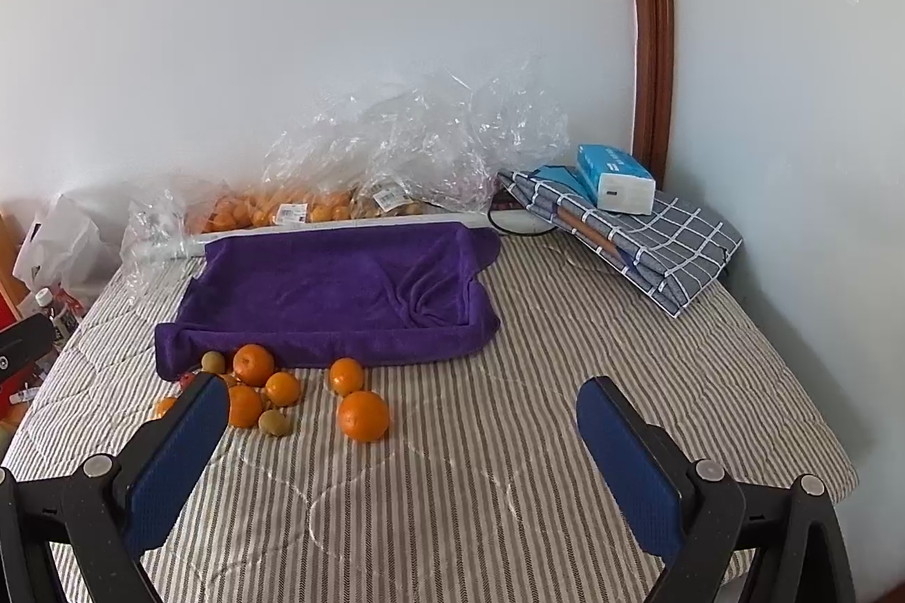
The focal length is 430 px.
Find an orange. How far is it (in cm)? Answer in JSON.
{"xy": [360, 415], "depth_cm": 32.4}
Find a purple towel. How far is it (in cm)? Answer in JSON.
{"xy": [399, 293], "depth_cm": 48.0}
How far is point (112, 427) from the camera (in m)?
0.347
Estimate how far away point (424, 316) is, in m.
0.447
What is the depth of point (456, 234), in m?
0.545
